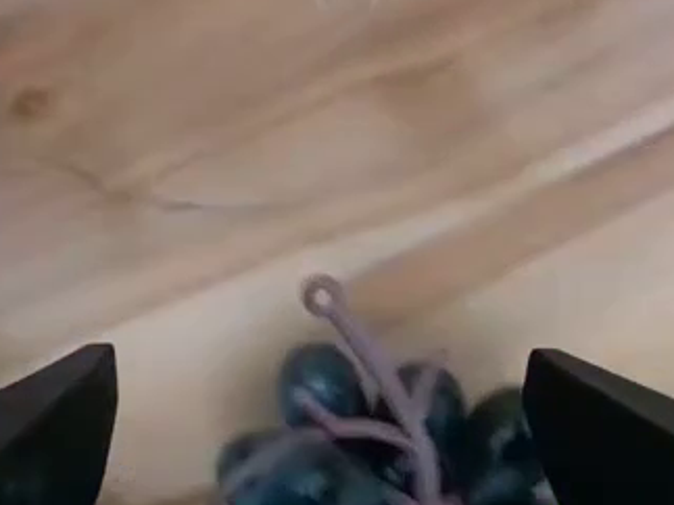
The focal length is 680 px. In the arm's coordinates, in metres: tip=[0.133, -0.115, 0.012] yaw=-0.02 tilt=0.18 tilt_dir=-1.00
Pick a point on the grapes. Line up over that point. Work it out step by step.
Grapes: pixel (368, 483)
Spot straight below the gripper: (310, 289)
Error right in the picture ≈ 0.007 m
Error up in the picture ≈ -0.023 m
Picture right, in the arm's axes = (cos(yaw), sin(yaw)) = (cos(-0.02), sin(-0.02)) = (1.000, -0.020)
Picture up, in the arm's axes = (-sin(yaw), cos(yaw)) = (0.020, 1.000)
Move = error right × picture right + error up × picture up = 0.007 × (1.000, -0.020) + (-0.023) × (0.020, 1.000) = (0.007, -0.023) m
Target = tip + move = (0.133, -0.115) + (0.007, -0.023) = (0.140, -0.138) m
Length of the move = √(0.007² + (-0.023)²) = 0.024 m
Lined up already (within 0.02 m)? 0.024 ≥ 0.02, so no
